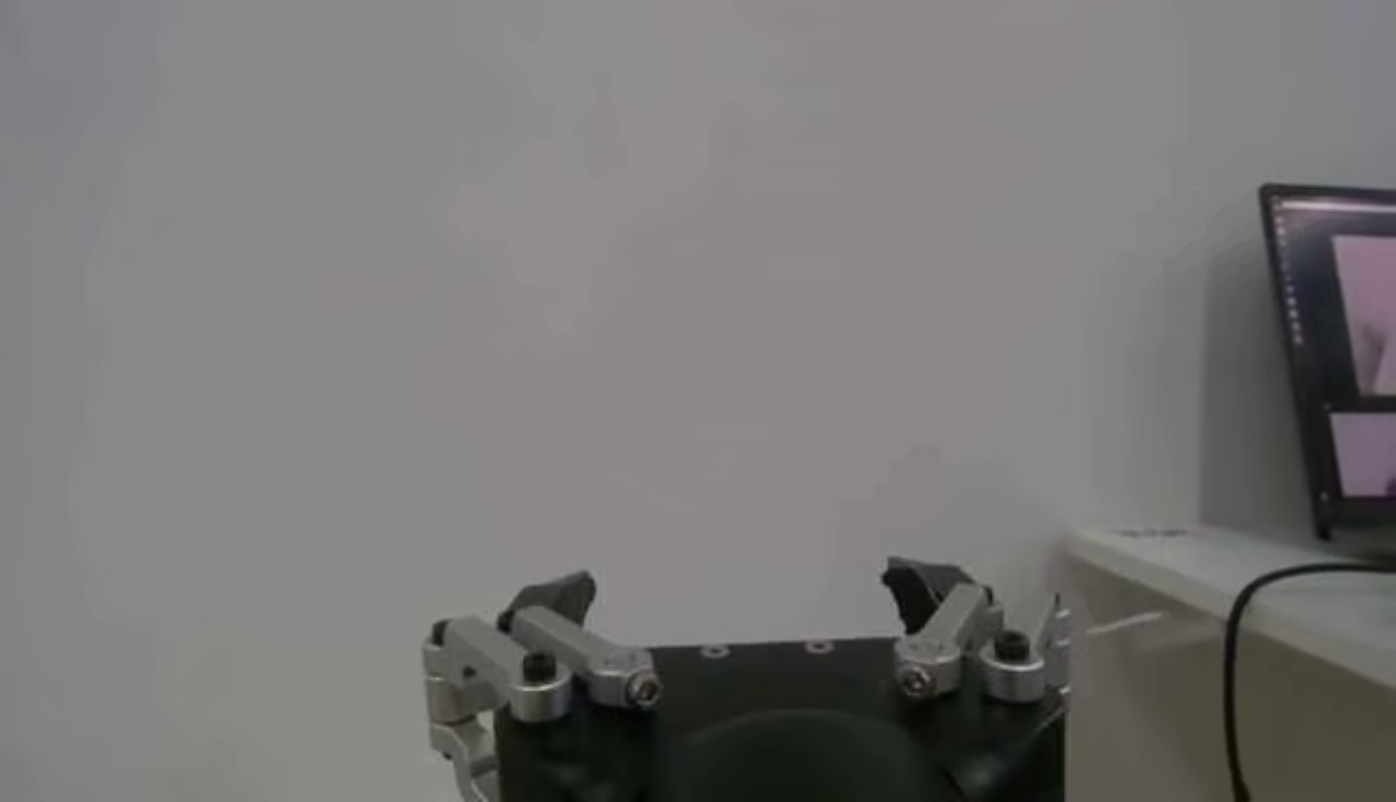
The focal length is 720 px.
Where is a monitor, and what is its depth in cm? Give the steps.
Location: (1331, 358)
Opposite edges: (1327, 186), (1327, 541)
Apparent size = 541 - 186 = 355 px
Real size: about 23.2 cm
Depth = focal length * real size / apparent size = 720 * 23.2 / 355 = 47.1 cm
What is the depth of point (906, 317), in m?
0.477
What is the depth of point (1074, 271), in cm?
48.8
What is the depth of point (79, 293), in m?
0.449
